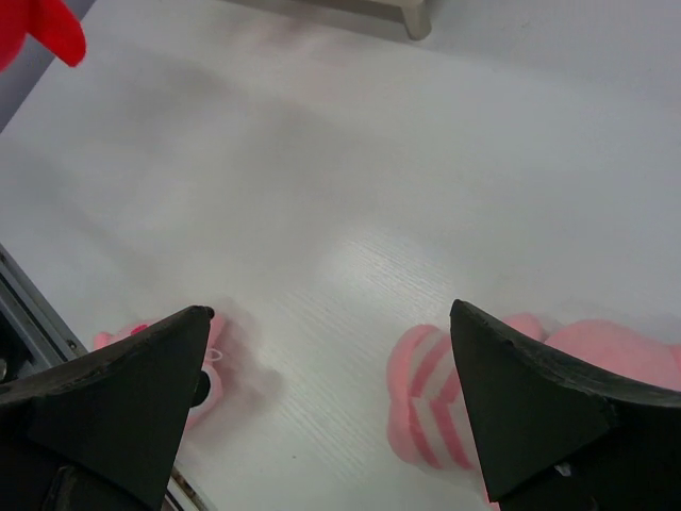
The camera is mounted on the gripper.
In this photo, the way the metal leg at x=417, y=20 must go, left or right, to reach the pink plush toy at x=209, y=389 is left.
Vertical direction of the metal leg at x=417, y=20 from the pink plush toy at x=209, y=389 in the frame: up
